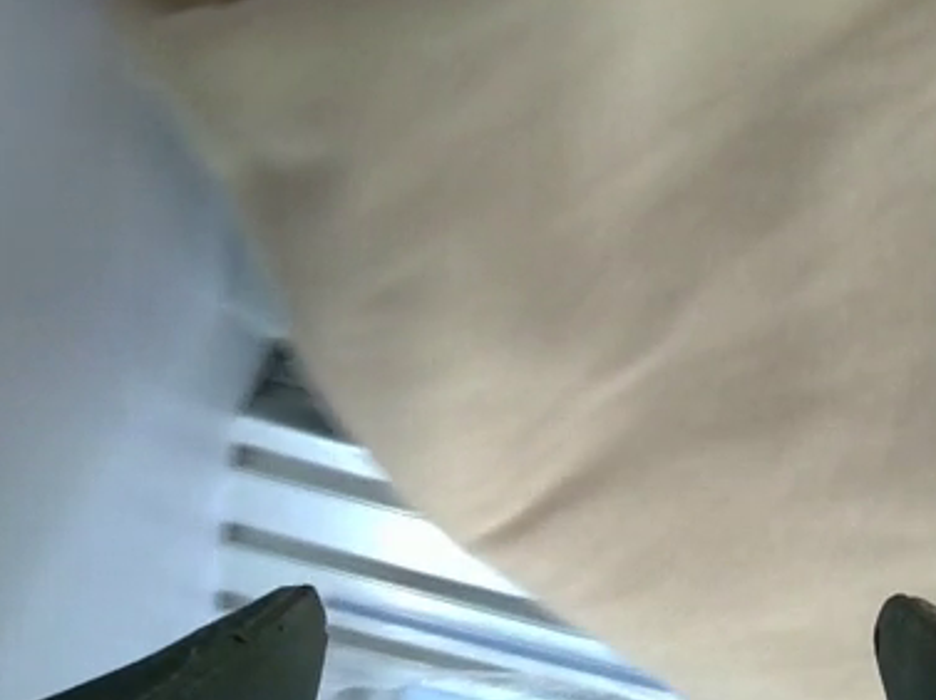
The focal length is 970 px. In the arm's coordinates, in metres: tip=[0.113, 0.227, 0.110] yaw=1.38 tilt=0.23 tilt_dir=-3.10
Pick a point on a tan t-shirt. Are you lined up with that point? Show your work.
Tan t-shirt: pixel (778, 261)
Spot straight below the gripper: (618, 456)
Gap right in the image ~ 0.026 m
Gap up in the image ~ 0.040 m
Image right, in the arm's axes = (cos(yaw), sin(yaw)) = (cos(1.38), sin(1.38)) = (0.190, 0.982)
Image up, in the arm's axes = (-sin(yaw), cos(yaw)) = (-0.982, 0.190)
Move = gap right * image right + gap up * image up = 0.026 * (0.190, 0.982) + 0.040 * (-0.982, 0.190) = (-0.034, 0.033) m
Target = tip + move = (0.113, 0.227) + (-0.034, 0.033) = (0.079, 0.260) m
Distance to move = sqrt((-0.034)**2 + 0.033**2) = 0.047 m
Lined up (within 0.02 m)? 0.047 >= 0.02, so no
